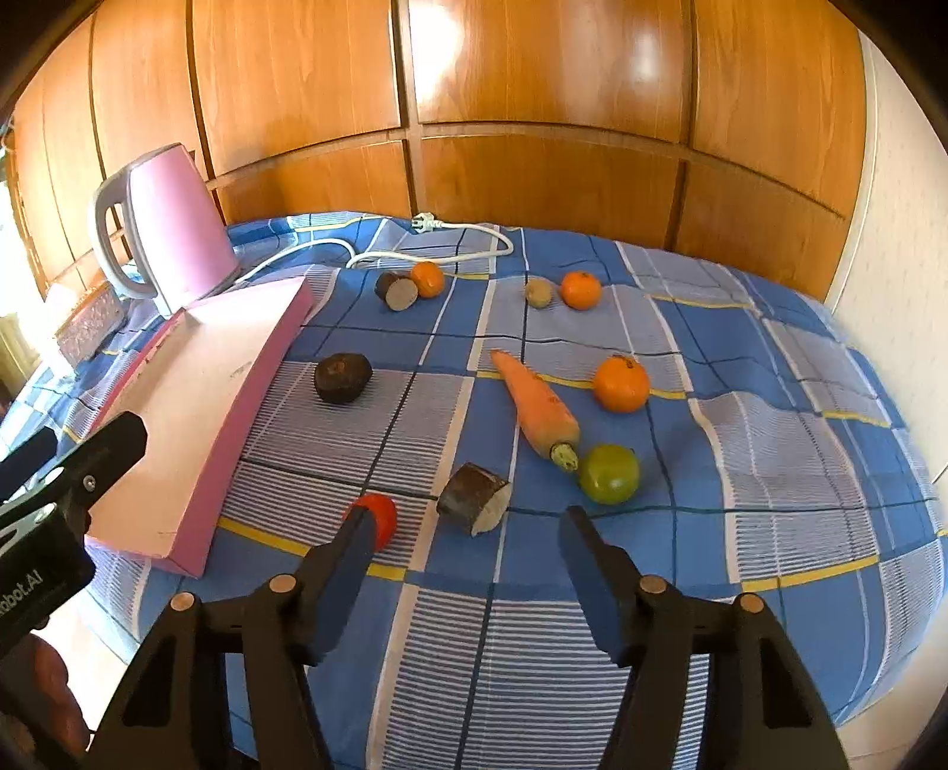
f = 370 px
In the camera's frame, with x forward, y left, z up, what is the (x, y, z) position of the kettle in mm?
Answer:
[308, 365, 222]
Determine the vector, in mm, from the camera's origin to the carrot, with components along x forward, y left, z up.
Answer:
[195, -46, -9]
